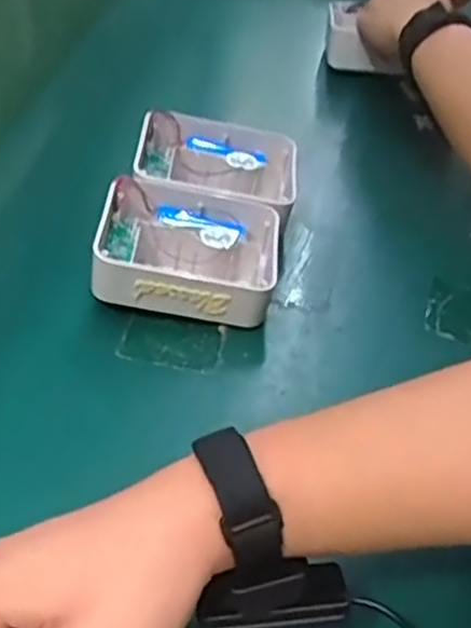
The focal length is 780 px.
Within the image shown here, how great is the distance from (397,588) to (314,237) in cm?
30.1

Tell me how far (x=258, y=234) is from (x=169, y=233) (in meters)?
0.08

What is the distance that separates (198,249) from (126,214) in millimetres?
74

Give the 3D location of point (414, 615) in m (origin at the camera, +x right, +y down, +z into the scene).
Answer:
(0.099, 0.167, 0.422)

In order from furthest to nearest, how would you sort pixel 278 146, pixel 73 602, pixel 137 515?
pixel 278 146, pixel 137 515, pixel 73 602

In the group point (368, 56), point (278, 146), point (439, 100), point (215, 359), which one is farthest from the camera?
point (368, 56)

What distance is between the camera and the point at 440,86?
596 millimetres

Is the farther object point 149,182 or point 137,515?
point 149,182

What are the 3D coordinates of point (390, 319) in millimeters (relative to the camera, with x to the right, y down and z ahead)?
(118, 5, 592)

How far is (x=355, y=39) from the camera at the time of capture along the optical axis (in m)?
0.79

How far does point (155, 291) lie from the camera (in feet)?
1.78

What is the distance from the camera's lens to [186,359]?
0.55 m

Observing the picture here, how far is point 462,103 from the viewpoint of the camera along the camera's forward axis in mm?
556

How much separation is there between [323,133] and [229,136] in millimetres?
149

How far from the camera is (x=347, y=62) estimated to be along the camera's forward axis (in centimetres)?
81.4

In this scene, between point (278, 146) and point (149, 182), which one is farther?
point (278, 146)

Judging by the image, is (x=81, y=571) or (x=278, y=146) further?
(x=278, y=146)

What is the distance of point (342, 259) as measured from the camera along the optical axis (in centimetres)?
62.2

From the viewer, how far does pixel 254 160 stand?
2.117ft

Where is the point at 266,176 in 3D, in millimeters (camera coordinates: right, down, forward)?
(26, -111, 648)

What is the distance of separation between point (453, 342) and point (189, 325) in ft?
0.63

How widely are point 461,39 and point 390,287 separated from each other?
0.19m

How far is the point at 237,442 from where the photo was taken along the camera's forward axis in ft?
1.12
